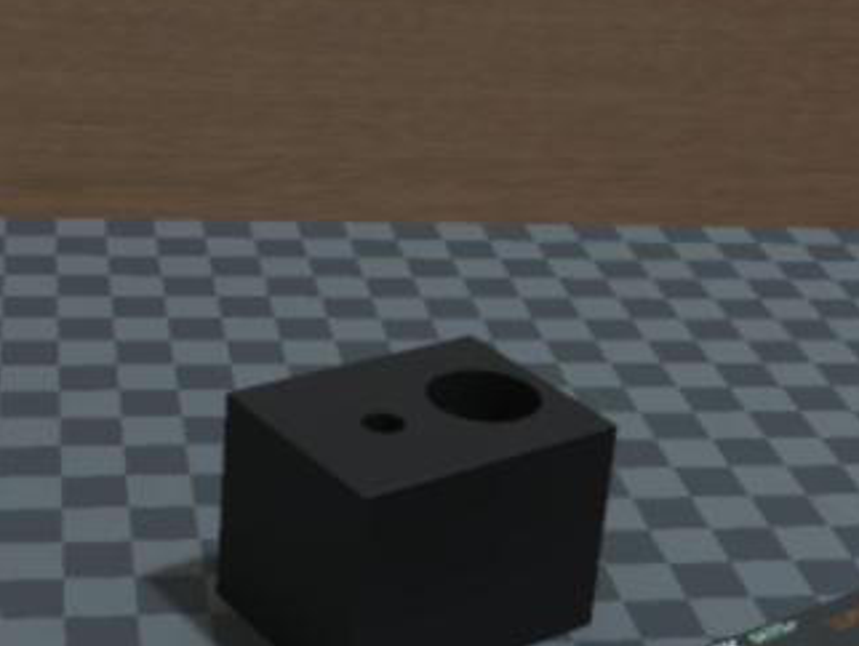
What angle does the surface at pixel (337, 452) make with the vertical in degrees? 89
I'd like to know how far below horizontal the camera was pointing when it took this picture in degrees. 24
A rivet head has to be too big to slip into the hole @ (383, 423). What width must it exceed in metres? 0.011
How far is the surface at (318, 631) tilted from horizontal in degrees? 90
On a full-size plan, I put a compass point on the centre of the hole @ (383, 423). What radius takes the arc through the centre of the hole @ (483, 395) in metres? 0.032
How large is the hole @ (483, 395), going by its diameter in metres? 0.030
